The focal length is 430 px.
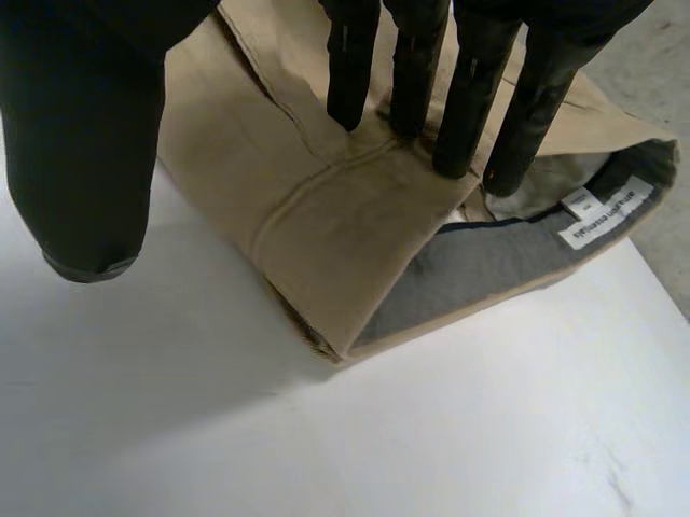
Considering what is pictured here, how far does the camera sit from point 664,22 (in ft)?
1.573

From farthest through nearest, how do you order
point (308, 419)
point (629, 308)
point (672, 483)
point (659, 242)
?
point (659, 242)
point (629, 308)
point (672, 483)
point (308, 419)

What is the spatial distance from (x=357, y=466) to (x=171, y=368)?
6.5cm

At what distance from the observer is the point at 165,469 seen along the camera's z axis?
0.101 m

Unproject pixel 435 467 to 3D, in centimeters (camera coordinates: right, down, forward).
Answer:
(3.3, 7.6, 15.0)

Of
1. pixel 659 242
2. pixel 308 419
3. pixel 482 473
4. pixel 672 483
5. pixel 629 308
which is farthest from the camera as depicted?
pixel 659 242

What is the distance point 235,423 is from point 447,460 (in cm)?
8.4

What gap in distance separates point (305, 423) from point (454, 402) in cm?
7.2

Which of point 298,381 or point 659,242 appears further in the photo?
point 659,242

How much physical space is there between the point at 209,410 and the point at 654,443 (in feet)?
0.932

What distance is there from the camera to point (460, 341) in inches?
7.65

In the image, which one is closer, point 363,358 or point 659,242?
point 363,358

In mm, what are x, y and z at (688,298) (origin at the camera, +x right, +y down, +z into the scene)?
(405, 51, 491)

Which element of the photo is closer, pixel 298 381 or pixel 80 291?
pixel 80 291

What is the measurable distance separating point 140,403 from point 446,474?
0.353 feet

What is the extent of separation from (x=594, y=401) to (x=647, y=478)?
0.047 meters

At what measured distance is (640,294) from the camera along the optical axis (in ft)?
1.370

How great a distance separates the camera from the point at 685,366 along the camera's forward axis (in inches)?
15.13

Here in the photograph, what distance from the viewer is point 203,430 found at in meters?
0.110

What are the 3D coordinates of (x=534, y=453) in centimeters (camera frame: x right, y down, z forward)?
(8.5, 8.8, 18.5)

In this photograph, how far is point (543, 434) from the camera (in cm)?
19.7

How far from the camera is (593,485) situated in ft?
0.656

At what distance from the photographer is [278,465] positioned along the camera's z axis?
11.8 cm
